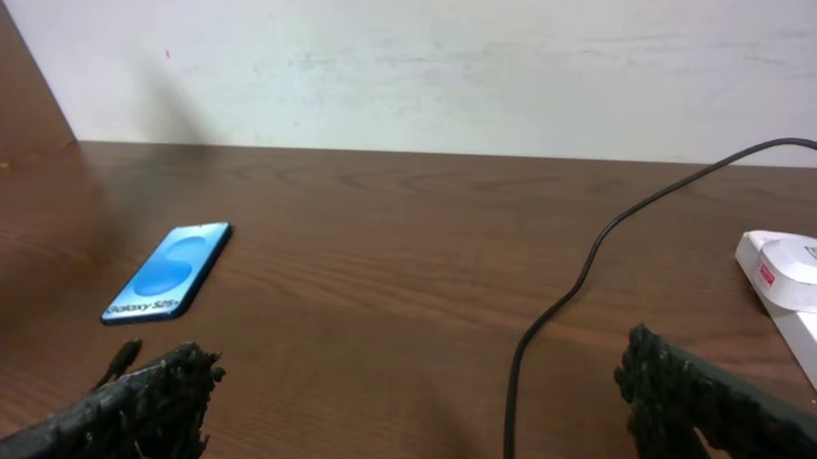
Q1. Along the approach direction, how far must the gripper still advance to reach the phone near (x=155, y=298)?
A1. 9.7 in.

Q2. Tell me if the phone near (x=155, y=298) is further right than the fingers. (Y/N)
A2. N.

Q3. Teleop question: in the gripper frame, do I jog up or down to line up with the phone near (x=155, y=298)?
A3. Down.

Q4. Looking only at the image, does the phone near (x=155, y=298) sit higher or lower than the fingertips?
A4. Higher.

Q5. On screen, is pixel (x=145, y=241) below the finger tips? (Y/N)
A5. N.

